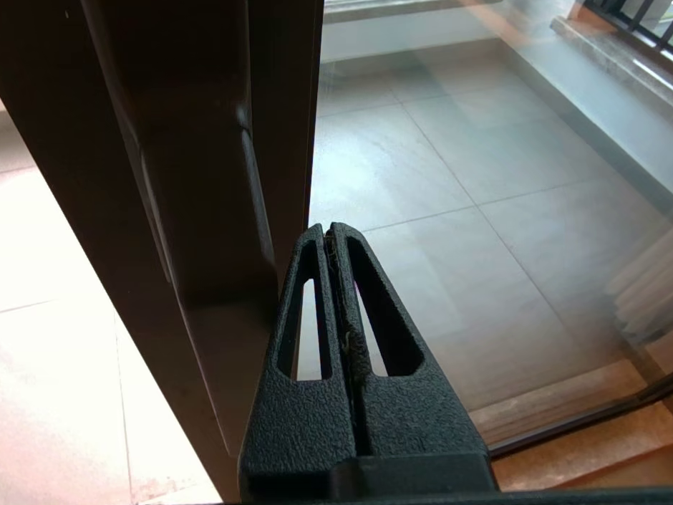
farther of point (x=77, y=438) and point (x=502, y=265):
point (x=502, y=265)
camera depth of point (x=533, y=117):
1.87 m
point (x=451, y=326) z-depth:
1.31 m
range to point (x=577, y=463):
1.15 m
